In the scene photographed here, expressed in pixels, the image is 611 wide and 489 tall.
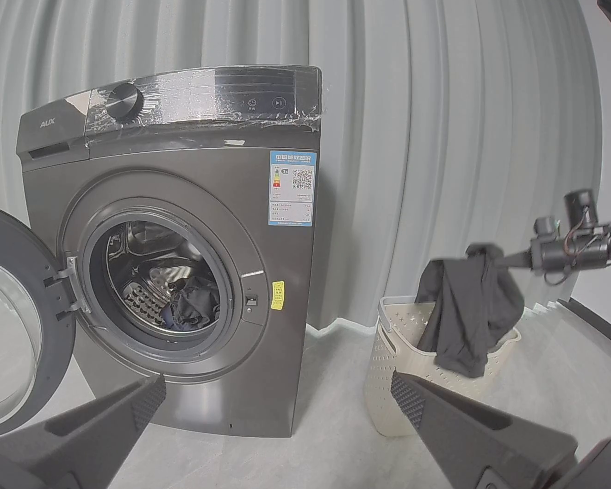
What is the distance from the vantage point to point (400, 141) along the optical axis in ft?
2.807

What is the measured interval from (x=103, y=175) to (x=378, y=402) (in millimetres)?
835

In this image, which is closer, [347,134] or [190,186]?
[190,186]

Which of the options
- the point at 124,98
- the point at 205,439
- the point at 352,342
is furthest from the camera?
the point at 352,342

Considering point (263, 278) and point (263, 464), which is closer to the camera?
point (263, 278)

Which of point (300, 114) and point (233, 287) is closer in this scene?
point (300, 114)

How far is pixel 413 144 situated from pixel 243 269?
0.882 m

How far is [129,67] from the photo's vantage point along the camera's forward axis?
626mm

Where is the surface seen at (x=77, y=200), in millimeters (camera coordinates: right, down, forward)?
(-402, -85, 312)

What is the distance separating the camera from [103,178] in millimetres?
309

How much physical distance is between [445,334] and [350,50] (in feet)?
3.049

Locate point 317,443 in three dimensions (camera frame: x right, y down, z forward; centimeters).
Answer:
(5.0, 55.1, 54.6)

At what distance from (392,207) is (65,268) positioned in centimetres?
103.8

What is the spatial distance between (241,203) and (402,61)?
34.70 inches

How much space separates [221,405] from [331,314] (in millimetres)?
674

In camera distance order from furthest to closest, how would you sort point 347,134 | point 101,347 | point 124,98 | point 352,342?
point 352,342 > point 347,134 > point 101,347 > point 124,98

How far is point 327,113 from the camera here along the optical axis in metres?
0.814

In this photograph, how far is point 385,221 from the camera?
0.955 metres

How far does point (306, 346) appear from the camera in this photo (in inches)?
37.71

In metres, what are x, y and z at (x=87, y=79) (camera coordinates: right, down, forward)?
(-0.827, -0.677, 0.598)

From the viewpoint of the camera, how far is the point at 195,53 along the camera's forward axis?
0.692 metres

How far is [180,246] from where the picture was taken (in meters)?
0.632

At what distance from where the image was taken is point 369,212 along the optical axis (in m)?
0.975
